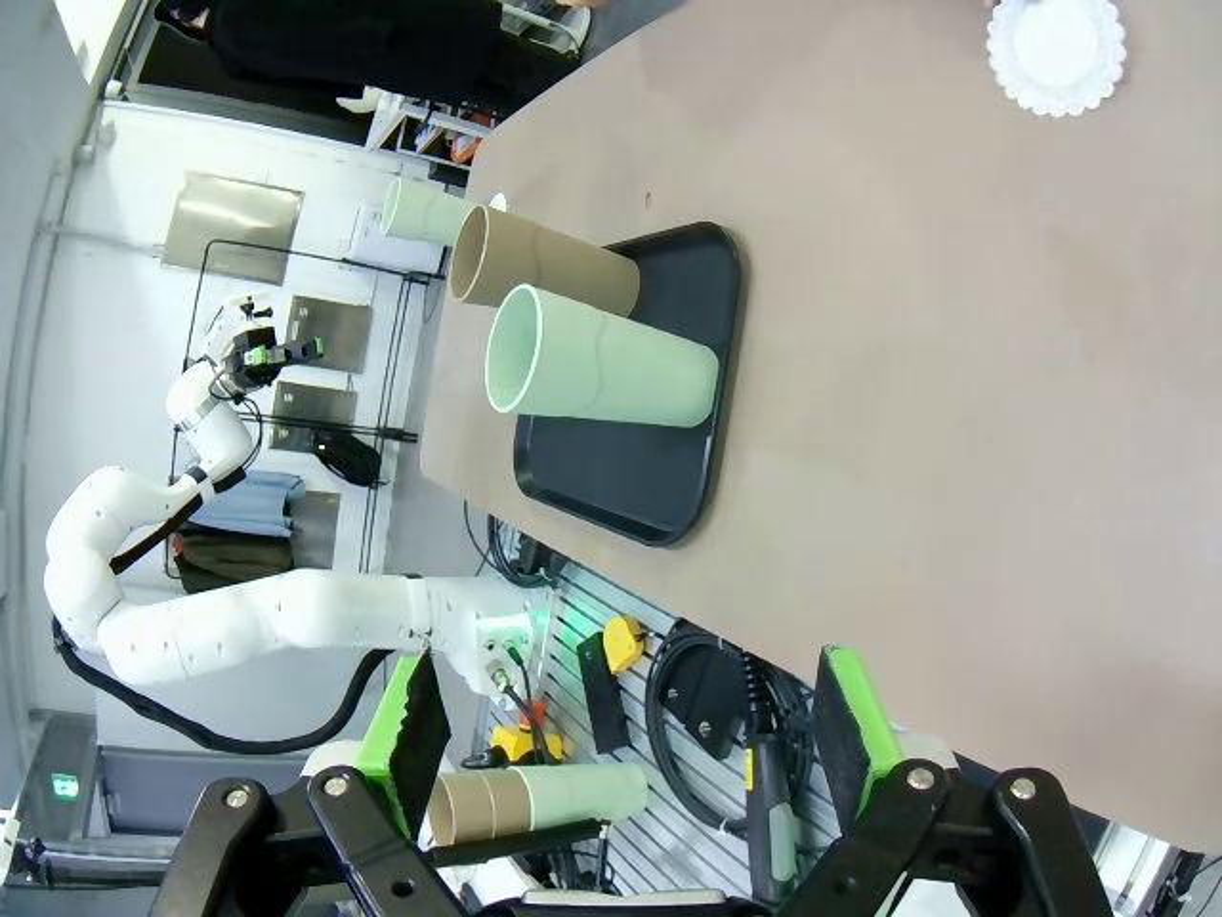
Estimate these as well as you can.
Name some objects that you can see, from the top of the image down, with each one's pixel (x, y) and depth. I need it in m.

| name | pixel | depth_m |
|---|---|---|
| white scalloped plate | [1053, 58] | 0.287 |
| light green cup | [413, 209] | 0.875 |
| beige cup | [495, 253] | 0.528 |
| light green cup | [547, 354] | 0.421 |
| black tray | [648, 484] | 0.581 |
| blue cloth | [258, 505] | 3.715 |
| yellow plastic part | [623, 637] | 0.814 |
| yellow plastic part | [516, 744] | 0.912 |
| light green cup | [560, 795] | 0.696 |
| beige cup | [468, 807] | 0.641 |

